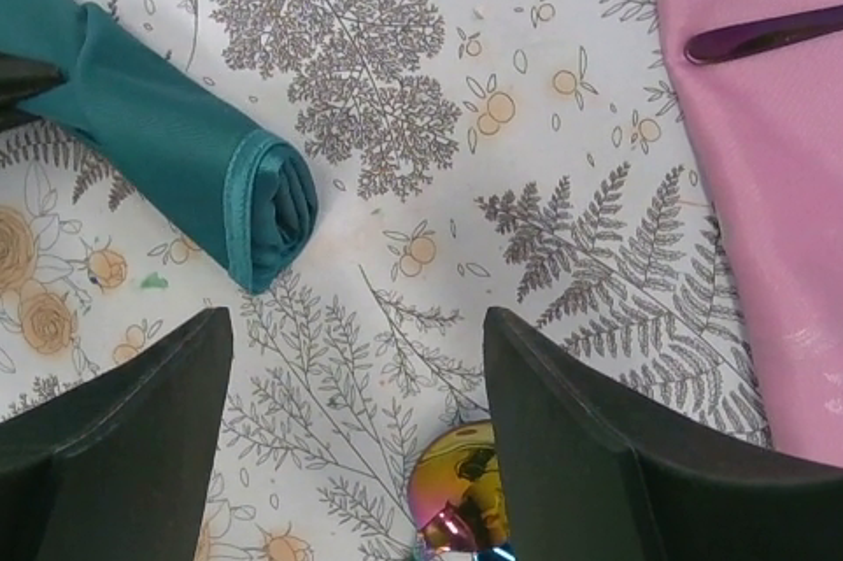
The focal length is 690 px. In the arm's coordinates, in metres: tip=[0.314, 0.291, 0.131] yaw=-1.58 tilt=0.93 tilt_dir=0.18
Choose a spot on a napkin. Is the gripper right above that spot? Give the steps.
Napkin: pixel (233, 184)
Where the gripper would land: (434, 297)
Gap right in the image ≈ -0.052 m
Gap up in the image ≈ 0.037 m
Image right, in the arm's axes = (cos(yaw), sin(yaw)) = (cos(-1.58), sin(-1.58)) = (-0.009, -1.000)
Image up, in the arm's axes = (-sin(yaw), cos(yaw)) = (1.000, -0.009)
Move = gap right × image right + gap up × image up = -0.052 × (-0.009, -1.000) + 0.037 × (1.000, -0.009) = (0.037, 0.052) m
New position = tip + move = (0.314, 0.291) + (0.037, 0.052) = (0.351, 0.343) m
Length of the move = √(0.037² + 0.052²) = 0.064 m
Lined up (within 0.02 m)? 0.064 ≥ 0.02, so no
